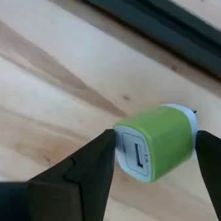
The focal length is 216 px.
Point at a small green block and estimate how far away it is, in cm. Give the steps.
Position in the image: (156, 150)
Edge pixels: (146, 110), (170, 170)
Size in pixels = √((170 - 146)² + (170 - 110)²) = 65 px
Physical size ≈ 3.1 cm
Distance from the camera = focal length · physical size / size in pixels = 216 · 3.1 / 65 = 10.3 cm
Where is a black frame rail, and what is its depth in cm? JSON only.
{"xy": [202, 45], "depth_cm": 11.5}
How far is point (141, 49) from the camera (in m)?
0.12
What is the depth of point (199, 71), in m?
0.13
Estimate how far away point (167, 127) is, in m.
0.10
